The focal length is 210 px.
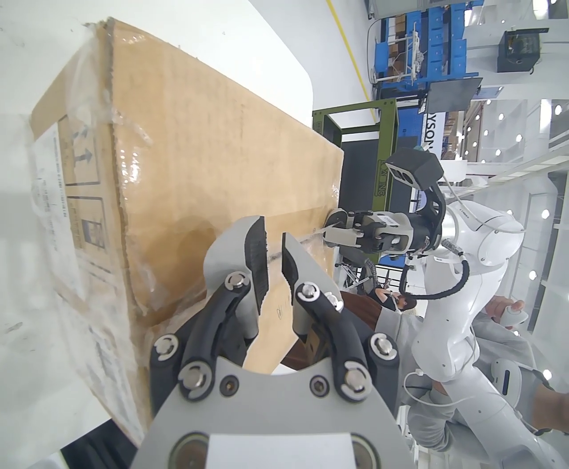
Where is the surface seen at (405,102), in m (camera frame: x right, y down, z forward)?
(2.443, -2.570, 3.881)

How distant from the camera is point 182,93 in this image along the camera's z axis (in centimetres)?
9.2

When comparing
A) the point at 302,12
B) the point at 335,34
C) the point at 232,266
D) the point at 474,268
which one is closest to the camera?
the point at 232,266

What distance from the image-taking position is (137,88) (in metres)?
0.076

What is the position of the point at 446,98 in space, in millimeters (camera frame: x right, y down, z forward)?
(2831, -2332, 3322)

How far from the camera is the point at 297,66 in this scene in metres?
0.483

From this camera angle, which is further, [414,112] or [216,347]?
[414,112]

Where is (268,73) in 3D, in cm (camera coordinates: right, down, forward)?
(-1.7, -31.8, 39.9)

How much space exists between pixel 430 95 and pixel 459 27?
113.2 centimetres

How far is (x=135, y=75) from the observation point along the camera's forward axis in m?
0.074

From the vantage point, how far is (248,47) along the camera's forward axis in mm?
341

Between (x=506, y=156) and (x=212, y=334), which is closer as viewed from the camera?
(x=212, y=334)

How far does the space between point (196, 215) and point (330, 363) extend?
8.9 centimetres

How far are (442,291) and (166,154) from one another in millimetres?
364

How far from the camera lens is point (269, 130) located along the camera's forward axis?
6.01 inches

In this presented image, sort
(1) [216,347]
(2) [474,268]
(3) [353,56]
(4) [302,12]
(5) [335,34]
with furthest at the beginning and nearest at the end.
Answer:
(3) [353,56] → (5) [335,34] → (4) [302,12] → (2) [474,268] → (1) [216,347]

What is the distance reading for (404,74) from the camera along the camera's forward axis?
136.86 inches

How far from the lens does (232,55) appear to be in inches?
12.38

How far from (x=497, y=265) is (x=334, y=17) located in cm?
306.0

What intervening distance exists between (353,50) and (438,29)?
1.852m

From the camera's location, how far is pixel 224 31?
0.294 meters

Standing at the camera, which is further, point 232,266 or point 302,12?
point 302,12

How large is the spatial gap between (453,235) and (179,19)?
448mm
